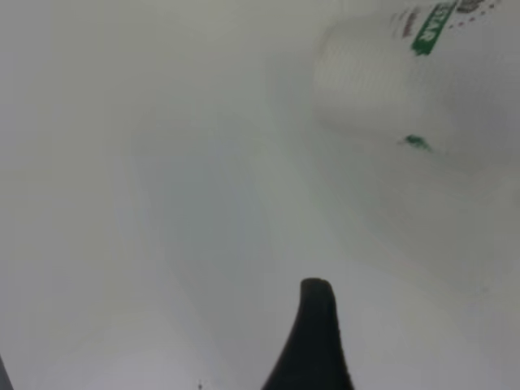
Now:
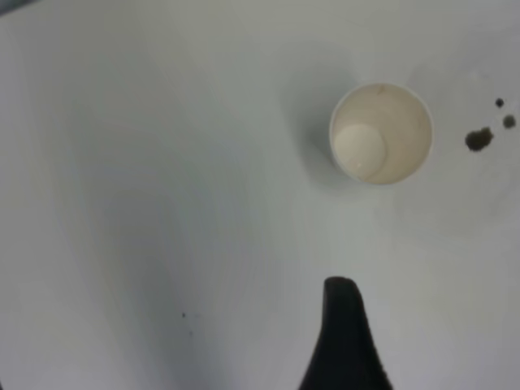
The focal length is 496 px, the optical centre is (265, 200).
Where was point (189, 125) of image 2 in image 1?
[194, 116]
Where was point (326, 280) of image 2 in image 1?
on the gripper
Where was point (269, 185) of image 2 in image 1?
[309, 202]
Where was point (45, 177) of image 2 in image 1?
[47, 193]
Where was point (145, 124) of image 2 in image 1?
[140, 119]
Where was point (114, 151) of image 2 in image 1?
[112, 158]
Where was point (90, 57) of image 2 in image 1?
[70, 32]
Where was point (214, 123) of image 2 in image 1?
[226, 111]
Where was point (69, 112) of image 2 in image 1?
[59, 110]
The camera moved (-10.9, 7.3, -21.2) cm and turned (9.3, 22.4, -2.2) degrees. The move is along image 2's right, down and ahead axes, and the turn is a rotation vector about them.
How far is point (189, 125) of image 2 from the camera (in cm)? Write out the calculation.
Same point in image 1: (194, 116)
Lens distortion: small
Without the rotation = (194, 116) rotated by (-9.3, -22.4, 2.2) degrees = (-23, 185)
Shift in x = -23 − 189 = -212 px
Pixels from centre = -23 − 265 = -288 px
Depth = (focal length × move right − pixels from centre × move ahead) ÷ shift = (496 × (-10.9) − (-288) × (-21.2)) ÷ (-212) = (-5406.4 − 6105.6) ÷ (-212) = -11512 ÷ (-212) = 54.3 cm
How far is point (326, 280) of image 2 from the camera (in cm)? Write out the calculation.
Same point in image 1: it moves with the camera, so can't triangulate
Depth by eye ≈ 53.9 cm
